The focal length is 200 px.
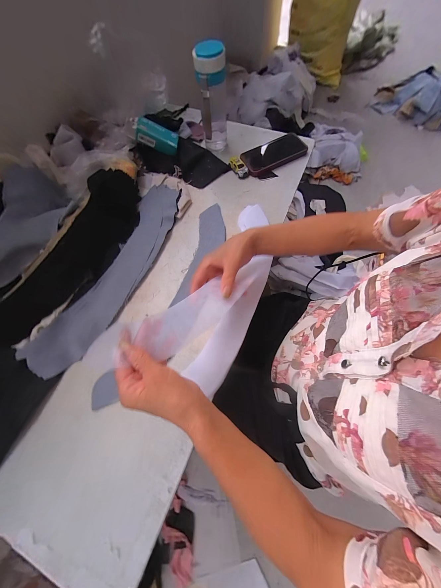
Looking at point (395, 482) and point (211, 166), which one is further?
point (211, 166)

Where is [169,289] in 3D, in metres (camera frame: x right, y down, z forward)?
(-0.108, -0.009, 0.422)

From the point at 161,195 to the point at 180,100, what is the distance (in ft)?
1.18

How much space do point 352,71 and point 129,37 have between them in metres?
1.58

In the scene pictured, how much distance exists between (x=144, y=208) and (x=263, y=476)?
54.7cm

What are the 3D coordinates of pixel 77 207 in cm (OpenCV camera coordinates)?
(-29.9, -18.0, 41.6)

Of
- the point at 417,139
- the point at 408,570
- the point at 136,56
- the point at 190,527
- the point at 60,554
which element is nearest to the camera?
the point at 408,570

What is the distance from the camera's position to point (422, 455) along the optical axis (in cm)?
13.7

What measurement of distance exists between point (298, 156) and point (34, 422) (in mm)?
804

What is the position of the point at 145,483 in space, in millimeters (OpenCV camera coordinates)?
(-121, 303, 319)

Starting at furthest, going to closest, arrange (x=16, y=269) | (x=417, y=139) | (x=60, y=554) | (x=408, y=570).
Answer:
1. (x=417, y=139)
2. (x=16, y=269)
3. (x=60, y=554)
4. (x=408, y=570)

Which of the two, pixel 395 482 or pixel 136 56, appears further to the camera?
pixel 136 56

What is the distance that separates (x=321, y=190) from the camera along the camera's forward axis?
904 millimetres

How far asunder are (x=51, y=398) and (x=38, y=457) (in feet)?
0.29

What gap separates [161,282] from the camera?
16.86 inches

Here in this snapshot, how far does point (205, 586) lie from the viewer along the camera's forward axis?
573 millimetres

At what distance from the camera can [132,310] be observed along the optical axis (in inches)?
16.24

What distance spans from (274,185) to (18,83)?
668mm

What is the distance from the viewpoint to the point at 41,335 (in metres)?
0.38

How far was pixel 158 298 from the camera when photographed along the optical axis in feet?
1.38

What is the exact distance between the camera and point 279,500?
0.21 meters

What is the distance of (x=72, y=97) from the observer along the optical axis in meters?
0.50

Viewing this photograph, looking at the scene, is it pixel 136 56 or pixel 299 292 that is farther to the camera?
pixel 299 292
